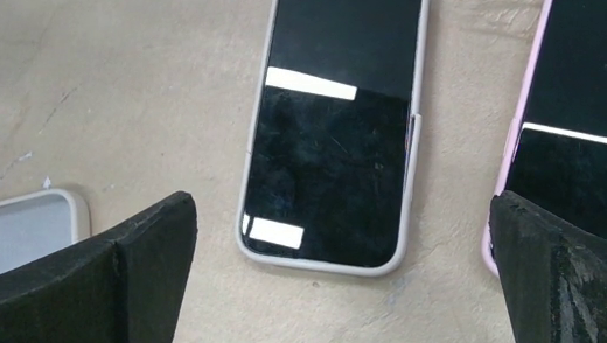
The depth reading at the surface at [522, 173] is 20 centimeters.
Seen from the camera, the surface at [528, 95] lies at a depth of 20 centimeters.
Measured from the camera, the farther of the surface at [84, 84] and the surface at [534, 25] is the surface at [84, 84].
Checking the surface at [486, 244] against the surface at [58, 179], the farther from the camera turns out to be the surface at [58, 179].
